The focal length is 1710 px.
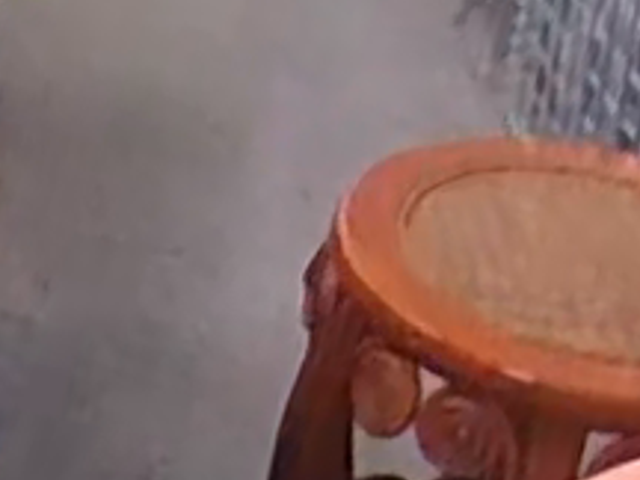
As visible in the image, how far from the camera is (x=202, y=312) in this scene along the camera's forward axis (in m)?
1.681

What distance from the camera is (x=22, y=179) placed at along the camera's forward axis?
5.119ft

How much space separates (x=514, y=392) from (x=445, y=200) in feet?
0.588

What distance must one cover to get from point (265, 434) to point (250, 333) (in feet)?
0.325

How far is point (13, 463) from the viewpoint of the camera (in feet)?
5.006

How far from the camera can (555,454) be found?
103.6 cm

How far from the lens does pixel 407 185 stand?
113.4cm

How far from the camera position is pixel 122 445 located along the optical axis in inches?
63.29

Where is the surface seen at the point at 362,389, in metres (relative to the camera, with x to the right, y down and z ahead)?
(0.026, 0.094, 1.098)

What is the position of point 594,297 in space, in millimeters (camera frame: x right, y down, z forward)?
(165, 34, 1079)

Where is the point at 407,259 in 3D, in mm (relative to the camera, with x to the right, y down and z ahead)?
(52, 11, 1064)

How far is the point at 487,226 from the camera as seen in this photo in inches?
44.03

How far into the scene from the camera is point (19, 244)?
61.18 inches

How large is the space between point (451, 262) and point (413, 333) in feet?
0.235

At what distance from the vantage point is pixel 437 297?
1.047 metres
